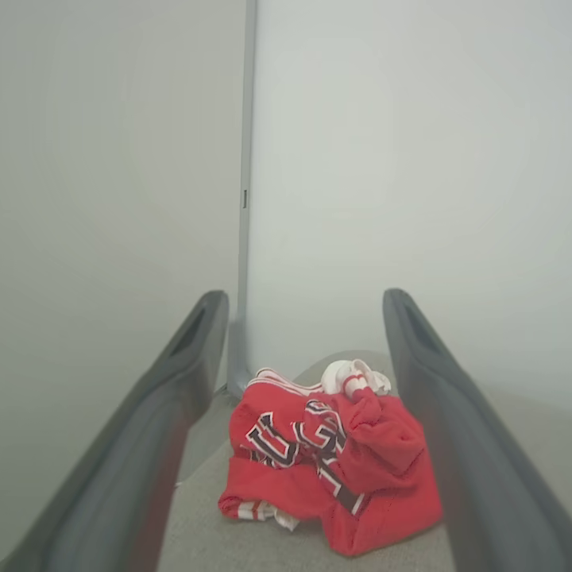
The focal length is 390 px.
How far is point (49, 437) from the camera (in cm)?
53.1
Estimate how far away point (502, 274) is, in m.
0.60
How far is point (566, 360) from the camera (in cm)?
58.0
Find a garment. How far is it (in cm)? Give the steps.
Position in the image: (330, 463)
Edge pixels: (326, 535), (349, 367)
Size in the image = √((349 - 326)² + (535 - 367)²) = 170 px
Physical size ≈ 12.8 cm
Distance = focal length · physical size / size in the image = 390 · 12.8 / 170 = 29.4 cm
